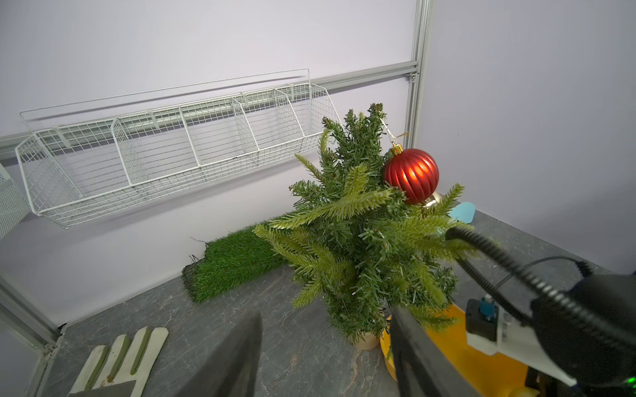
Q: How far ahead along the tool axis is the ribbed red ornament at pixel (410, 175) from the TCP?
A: 14.6 cm
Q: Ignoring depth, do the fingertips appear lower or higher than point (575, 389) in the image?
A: higher
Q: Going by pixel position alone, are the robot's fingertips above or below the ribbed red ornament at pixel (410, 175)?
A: below
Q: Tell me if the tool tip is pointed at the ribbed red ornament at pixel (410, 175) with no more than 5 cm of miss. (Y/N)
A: N
